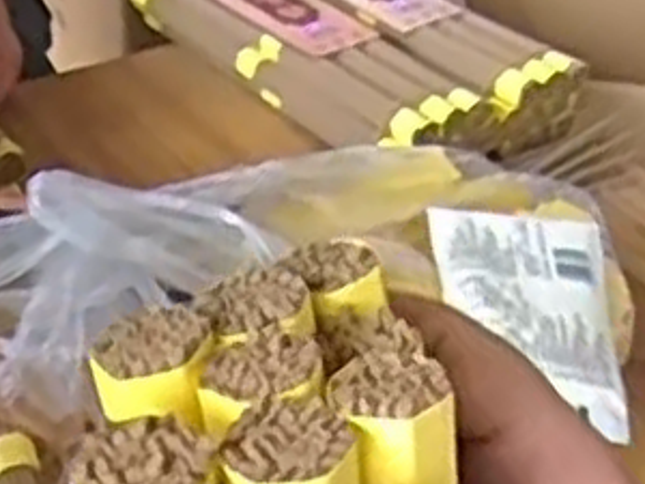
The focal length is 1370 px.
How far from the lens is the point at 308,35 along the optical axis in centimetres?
92.5

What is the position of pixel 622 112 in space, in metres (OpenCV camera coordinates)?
(0.238, -0.102, 1.073)

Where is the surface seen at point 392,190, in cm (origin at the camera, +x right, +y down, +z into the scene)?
(3.8, -2.8, 75.0)

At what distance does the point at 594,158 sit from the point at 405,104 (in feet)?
0.423

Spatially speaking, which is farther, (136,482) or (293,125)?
(293,125)

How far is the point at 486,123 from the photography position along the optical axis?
2.825 feet

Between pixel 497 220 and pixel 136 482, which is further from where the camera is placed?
pixel 497 220

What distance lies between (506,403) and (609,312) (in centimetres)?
41.9

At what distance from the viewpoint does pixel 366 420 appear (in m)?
0.234

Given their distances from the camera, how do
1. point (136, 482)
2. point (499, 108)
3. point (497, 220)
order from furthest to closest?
point (499, 108) → point (497, 220) → point (136, 482)

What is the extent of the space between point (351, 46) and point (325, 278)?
652 millimetres

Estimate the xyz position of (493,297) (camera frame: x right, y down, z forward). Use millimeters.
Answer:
(85, 28, 676)

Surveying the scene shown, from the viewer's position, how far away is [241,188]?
0.712 meters

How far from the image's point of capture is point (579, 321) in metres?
0.678

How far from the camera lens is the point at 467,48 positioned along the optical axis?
2.997ft

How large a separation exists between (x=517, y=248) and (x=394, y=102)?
0.189 meters

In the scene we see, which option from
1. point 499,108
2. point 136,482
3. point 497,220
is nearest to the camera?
point 136,482

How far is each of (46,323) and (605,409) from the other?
26.7cm

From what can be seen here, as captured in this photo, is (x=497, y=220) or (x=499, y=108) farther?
(x=499, y=108)

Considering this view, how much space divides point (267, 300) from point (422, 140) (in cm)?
58.0

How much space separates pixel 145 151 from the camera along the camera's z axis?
0.908m

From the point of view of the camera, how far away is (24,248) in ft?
2.258

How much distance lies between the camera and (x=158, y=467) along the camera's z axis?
22.2 cm
